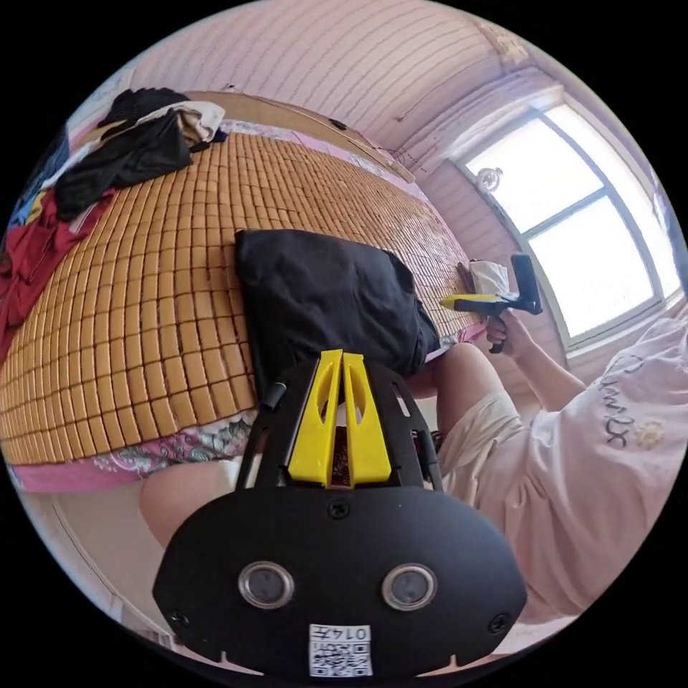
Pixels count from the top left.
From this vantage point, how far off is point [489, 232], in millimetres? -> 1303 millimetres
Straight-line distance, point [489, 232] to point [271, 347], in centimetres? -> 198.5 centimetres
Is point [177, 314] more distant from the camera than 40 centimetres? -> no
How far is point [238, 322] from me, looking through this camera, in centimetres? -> 23.4 centimetres
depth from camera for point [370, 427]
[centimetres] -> 7.5 centimetres
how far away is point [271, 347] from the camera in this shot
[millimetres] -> 244 millimetres
